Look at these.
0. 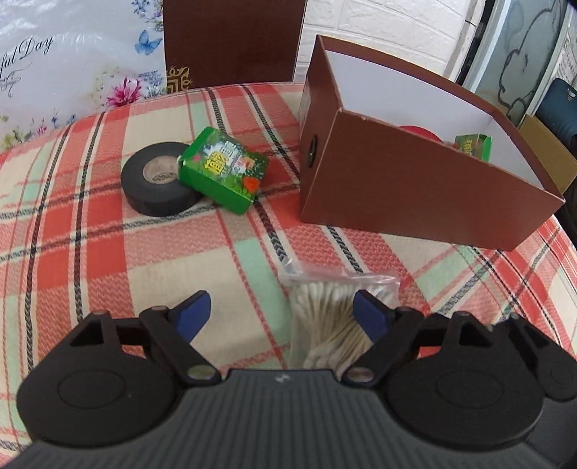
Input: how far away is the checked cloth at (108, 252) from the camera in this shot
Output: It's roughly 6.7 inches from the lens.
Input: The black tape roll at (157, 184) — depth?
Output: Maybe 7.7 inches.
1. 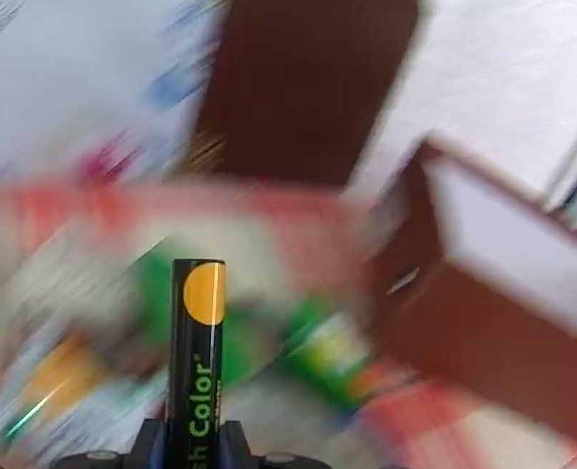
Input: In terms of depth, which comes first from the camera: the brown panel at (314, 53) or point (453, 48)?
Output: The closer one is the brown panel at (314, 53).
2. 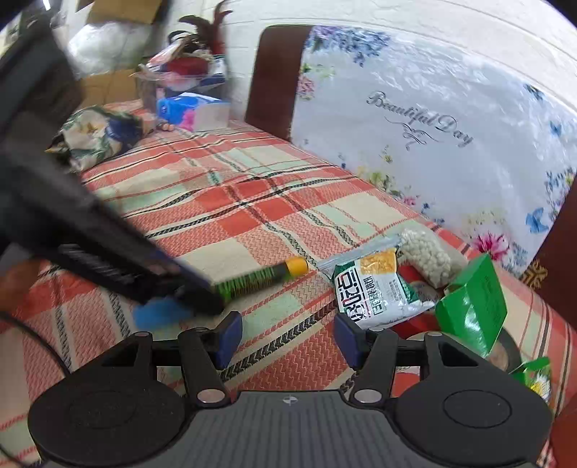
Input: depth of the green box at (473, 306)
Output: Approximately 5.7 inches.
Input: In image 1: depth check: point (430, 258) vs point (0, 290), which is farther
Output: Point (430, 258) is the more distant one.
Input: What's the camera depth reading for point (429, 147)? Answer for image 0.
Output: Close to 5.5 inches.
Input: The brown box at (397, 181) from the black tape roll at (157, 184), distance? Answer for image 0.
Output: roughly 7.0 inches
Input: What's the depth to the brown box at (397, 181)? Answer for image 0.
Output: That's 6.6 inches.
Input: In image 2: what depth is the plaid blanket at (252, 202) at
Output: Somewhere near 11.2 inches.
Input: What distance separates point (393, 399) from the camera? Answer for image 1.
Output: Depth: 14.1 inches.
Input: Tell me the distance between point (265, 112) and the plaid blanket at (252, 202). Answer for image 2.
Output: I get 13.6 inches.
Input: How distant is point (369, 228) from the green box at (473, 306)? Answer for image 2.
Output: Estimated: 5.8 inches.
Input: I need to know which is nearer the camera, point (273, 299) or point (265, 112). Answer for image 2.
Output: Should be point (273, 299).
